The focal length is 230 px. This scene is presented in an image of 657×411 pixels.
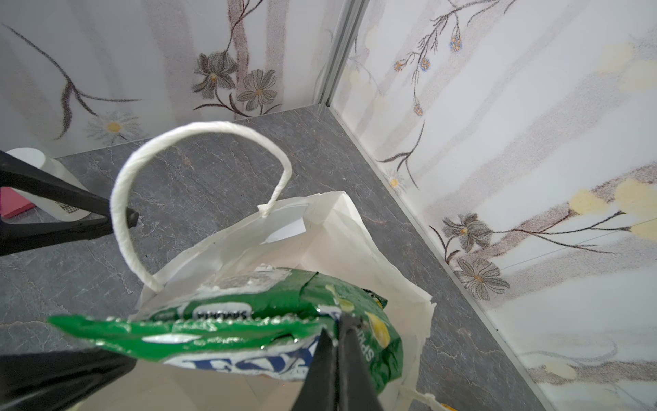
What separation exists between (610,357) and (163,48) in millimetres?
908

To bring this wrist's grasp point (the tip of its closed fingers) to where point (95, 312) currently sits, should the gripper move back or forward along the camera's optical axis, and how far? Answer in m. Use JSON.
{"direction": "forward", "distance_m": 0.214}

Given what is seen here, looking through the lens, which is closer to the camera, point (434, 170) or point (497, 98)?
point (497, 98)

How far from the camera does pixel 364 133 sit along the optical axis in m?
0.65

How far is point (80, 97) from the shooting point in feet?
1.22

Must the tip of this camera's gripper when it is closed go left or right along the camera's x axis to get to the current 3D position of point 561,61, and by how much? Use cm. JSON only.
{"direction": "right", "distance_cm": 31.9}

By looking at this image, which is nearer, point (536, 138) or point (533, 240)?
point (536, 138)

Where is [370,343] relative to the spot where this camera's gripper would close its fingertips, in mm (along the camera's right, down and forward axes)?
(14, 2, -6)

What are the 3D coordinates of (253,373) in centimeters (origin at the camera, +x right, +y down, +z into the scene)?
(-2.8, 5.5, 7.8)

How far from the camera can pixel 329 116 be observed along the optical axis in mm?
652

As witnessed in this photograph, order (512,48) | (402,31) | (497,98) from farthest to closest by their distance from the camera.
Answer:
(402,31), (497,98), (512,48)

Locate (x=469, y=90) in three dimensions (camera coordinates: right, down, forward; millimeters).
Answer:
(242, -184, 427)

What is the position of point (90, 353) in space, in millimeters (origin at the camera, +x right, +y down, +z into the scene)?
(-105, 62, 99)

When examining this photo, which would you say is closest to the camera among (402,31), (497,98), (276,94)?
(497,98)

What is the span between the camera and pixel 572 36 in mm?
314

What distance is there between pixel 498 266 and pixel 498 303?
90mm

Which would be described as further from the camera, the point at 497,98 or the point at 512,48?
the point at 497,98

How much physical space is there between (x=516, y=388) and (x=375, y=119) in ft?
2.03

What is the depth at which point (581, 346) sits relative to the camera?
0.43 m

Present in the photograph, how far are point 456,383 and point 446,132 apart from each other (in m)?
0.45

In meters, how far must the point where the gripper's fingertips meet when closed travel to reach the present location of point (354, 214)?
0.12

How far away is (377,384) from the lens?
0.09 meters

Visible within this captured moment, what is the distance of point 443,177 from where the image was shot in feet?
1.71

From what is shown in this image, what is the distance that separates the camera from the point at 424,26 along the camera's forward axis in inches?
17.52

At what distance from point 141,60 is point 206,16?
126mm

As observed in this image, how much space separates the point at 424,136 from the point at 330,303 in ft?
1.66

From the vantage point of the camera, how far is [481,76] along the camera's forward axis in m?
0.41
